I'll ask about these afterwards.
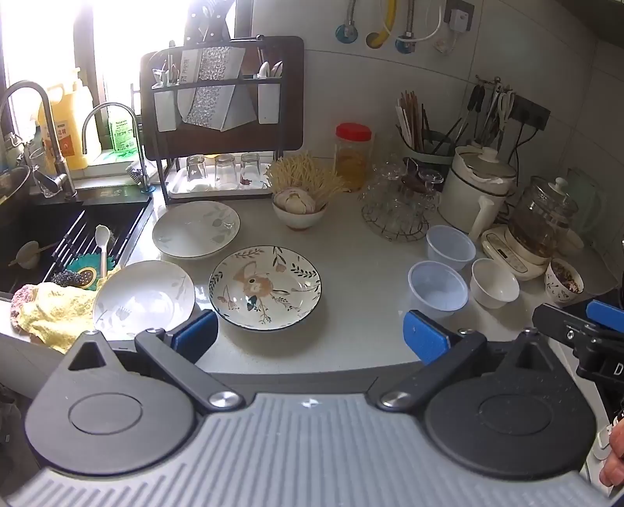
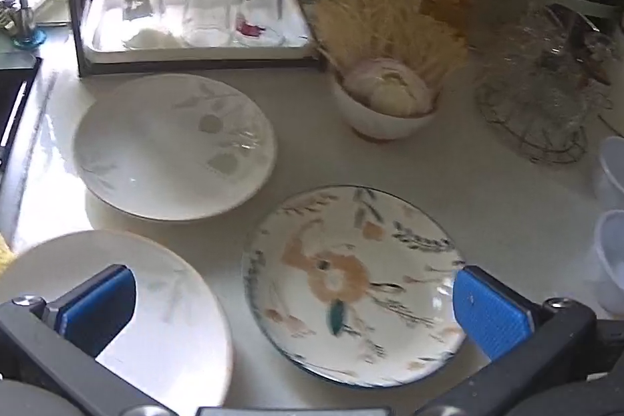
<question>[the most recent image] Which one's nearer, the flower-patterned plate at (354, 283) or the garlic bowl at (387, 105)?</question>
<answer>The flower-patterned plate</answer>
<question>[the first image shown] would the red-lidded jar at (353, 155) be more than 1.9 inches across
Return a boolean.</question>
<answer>True</answer>
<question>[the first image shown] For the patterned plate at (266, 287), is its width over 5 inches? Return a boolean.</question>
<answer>True</answer>
